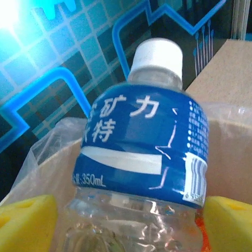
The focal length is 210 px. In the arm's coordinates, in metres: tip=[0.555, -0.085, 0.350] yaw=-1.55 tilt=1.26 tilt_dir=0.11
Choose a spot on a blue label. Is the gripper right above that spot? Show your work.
Blue label: at (132, 162)
Going straight down, the gripper lands at: (129, 206)
Gap right in the image ≈ 0.005 m
Gap up in the image ≈ 0.013 m
Image right, in the arm's axes = (cos(yaw), sin(yaw)) = (cos(-1.55), sin(-1.55)) = (0.021, -1.000)
Image up, in the arm's axes = (-sin(yaw), cos(yaw)) = (1.000, 0.021)
Move = gap right * image right + gap up * image up = 0.005 * (0.021, -1.000) + 0.013 * (1.000, 0.021) = (0.013, -0.005) m
New position = tip + move = (0.555, -0.085) + (0.013, -0.005) = (0.568, -0.090) m
Length of the move = sqrt(0.013^2 + (-0.005)^2) = 0.014 m
Lined up (within 0.02 m)? 0.014 < 0.02, so yes
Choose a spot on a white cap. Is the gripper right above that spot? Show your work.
White cap: at (156, 57)
Going straight down, the gripper lands at: (129, 206)
Gap right in the image ≈ 0.024 m
Gap up in the image ≈ 0.073 m
Image right, in the arm's axes = (cos(yaw), sin(yaw)) = (cos(-1.55), sin(-1.55)) = (0.021, -1.000)
Image up, in the arm's axes = (-sin(yaw), cos(yaw)) = (1.000, 0.021)
Move = gap right * image right + gap up * image up = 0.024 * (0.021, -1.000) + 0.073 * (1.000, 0.021) = (0.074, -0.022) m
New position = tip + move = (0.555, -0.085) + (0.074, -0.022) = (0.629, -0.107) m
Length of the move = sqrt(0.074^2 + (-0.022)^2) = 0.077 m
Lined up (within 0.02 m)? 0.077 >= 0.02, so no
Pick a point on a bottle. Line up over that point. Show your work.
Bottle: at (140, 146)
Going straight down, the gripper lands at: (129, 206)
Gap right in the image ≈ 0.010 m
Gap up in the image ≈ 0.019 m
Image right, in the arm's axes = (cos(yaw), sin(yaw)) = (cos(-1.55), sin(-1.55)) = (0.021, -1.000)
Image up, in the arm's axes = (-sin(yaw), cos(yaw)) = (1.000, 0.021)
Move = gap right * image right + gap up * image up = 0.010 * (0.021, -1.000) + 0.019 * (1.000, 0.021) = (0.019, -0.010) m
New position = tip + move = (0.555, -0.085) + (0.019, -0.010) = (0.574, -0.095) m
Length of the move = sqrt(0.019^2 + (-0.010)^2) = 0.021 m
Already lined up (within 0.02 m)? 0.021 >= 0.02, so no
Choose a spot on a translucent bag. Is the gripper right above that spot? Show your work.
Translucent bag: at (54, 143)
Going straight down, the gripper lands at: (129, 206)
Gap right in the image ≈ -0.074 m
Gap up in the image ≈ 0.076 m
Image right, in the arm's axes = (cos(yaw), sin(yaw)) = (cos(-1.55), sin(-1.55)) = (0.021, -1.000)
Image up, in the arm's axes = (-sin(yaw), cos(yaw)) = (1.000, 0.021)
Move = gap right * image right + gap up * image up = -0.074 * (0.021, -1.000) + 0.076 * (1.000, 0.021) = (0.074, 0.076) m
New position = tip + move = (0.555, -0.085) + (0.074, 0.076) = (0.629, -0.009) m
Length of the move = sqrt(0.074^2 + 0.076^2) = 0.106 m
Lined up (within 0.02 m)? 0.106 >= 0.02, so no
